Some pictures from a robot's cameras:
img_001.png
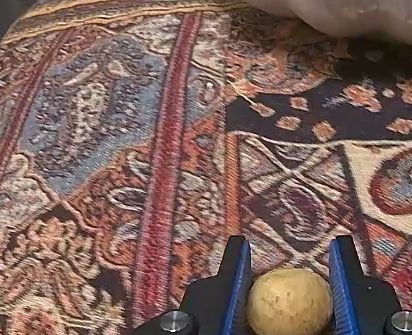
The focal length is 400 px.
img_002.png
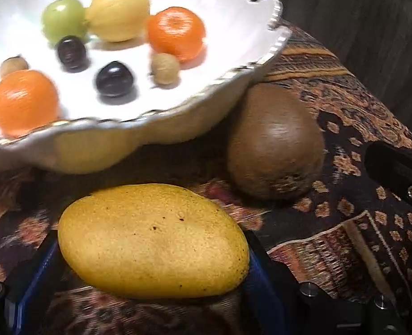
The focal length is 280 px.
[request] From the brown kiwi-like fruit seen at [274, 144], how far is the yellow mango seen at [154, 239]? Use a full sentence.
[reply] Between the brown kiwi-like fruit seen at [274, 144] and the yellow mango seen at [154, 239], the distance is 6.9 centimeters.
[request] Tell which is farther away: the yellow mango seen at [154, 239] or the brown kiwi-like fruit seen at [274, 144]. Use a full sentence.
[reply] In this photo, of the yellow mango seen at [154, 239] and the brown kiwi-like fruit seen at [274, 144], the more distant one is the brown kiwi-like fruit.
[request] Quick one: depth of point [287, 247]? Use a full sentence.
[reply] The z-distance from the camera to point [287, 247] is 13.4 centimeters.
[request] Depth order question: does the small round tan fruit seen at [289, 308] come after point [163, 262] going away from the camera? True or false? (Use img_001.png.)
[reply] False.
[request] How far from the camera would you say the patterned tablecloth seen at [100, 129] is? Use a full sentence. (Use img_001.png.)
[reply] Along the camera's viewing axis, the patterned tablecloth seen at [100, 129] is 20.7 centimeters out.
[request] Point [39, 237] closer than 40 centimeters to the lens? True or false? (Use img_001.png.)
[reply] True.
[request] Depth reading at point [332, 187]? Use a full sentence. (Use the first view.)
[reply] The distance between the camera and point [332, 187] comes out to 15.8 centimeters.
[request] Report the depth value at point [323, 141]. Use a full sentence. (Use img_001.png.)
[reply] Point [323, 141] is at a depth of 17.5 centimeters.
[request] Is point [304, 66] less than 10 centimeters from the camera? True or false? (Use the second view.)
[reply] False.
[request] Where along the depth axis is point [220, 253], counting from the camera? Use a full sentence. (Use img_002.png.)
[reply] The distance between the camera and point [220, 253] comes out to 9.5 centimeters.
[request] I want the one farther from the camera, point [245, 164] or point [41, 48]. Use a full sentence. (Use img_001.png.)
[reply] For point [245, 164] versus point [41, 48], the deeper object is point [41, 48].
